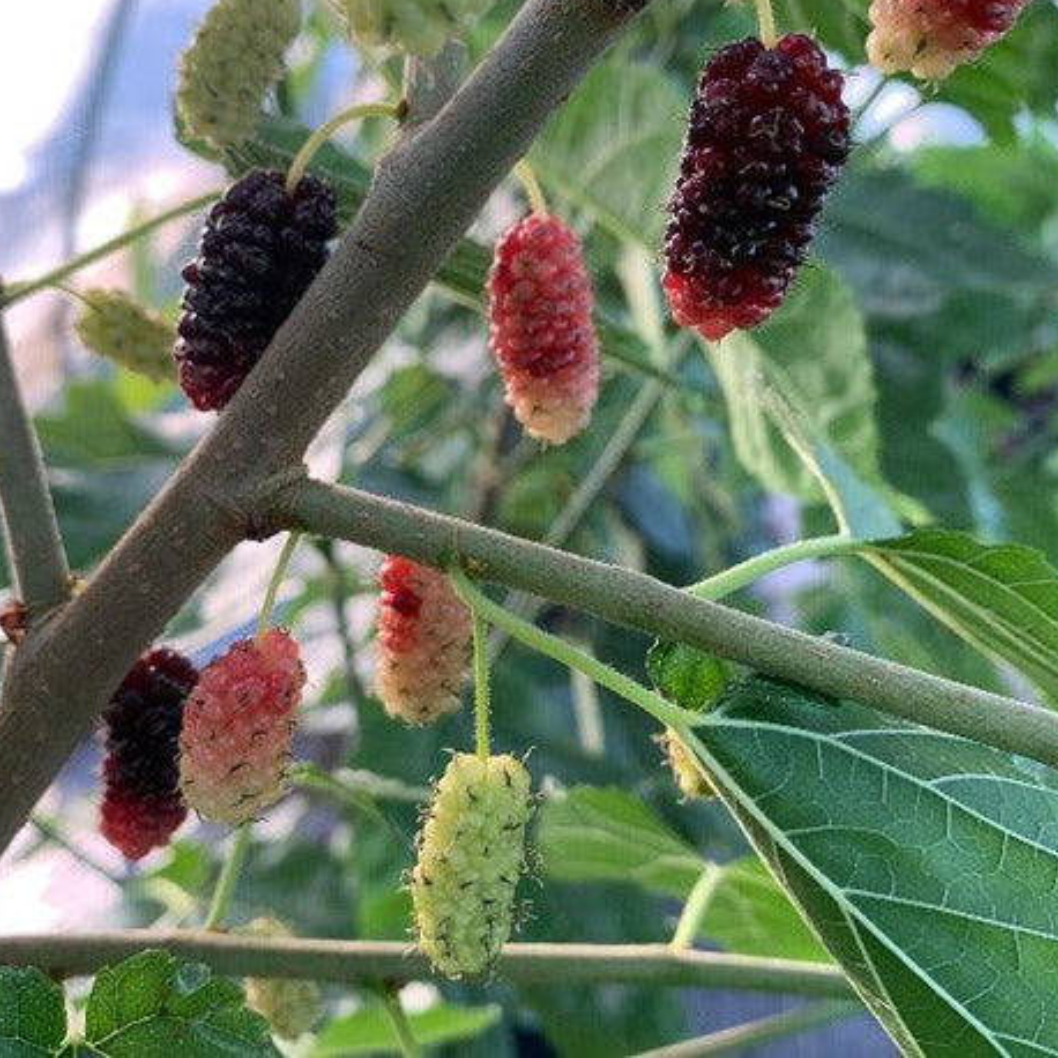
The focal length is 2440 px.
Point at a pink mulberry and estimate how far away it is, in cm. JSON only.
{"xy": [544, 326], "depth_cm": 25.3}
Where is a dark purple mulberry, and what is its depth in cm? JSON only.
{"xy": [751, 181], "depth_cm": 21.8}
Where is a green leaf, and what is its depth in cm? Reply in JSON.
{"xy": [1019, 620], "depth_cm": 25.8}
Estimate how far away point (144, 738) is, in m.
0.269
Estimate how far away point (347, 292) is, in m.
0.228
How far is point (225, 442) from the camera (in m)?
0.232
